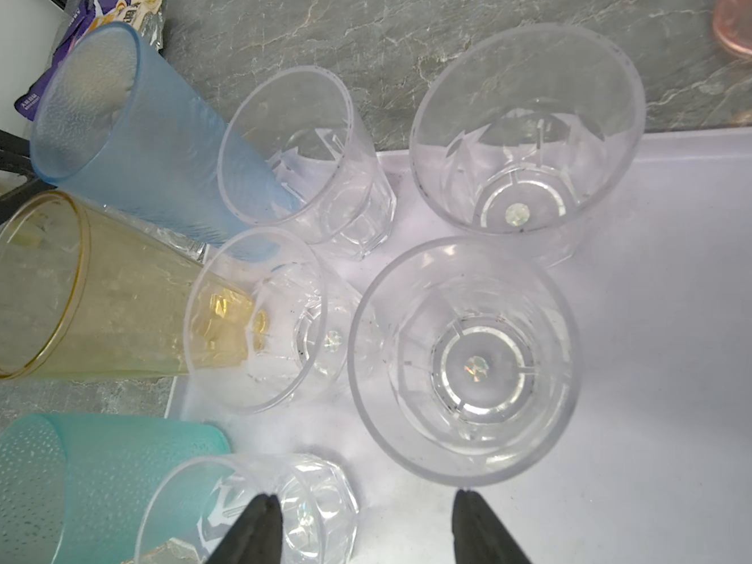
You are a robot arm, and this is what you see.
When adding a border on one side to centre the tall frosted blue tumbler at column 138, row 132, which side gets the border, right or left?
left
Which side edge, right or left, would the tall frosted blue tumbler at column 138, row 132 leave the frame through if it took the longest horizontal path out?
right
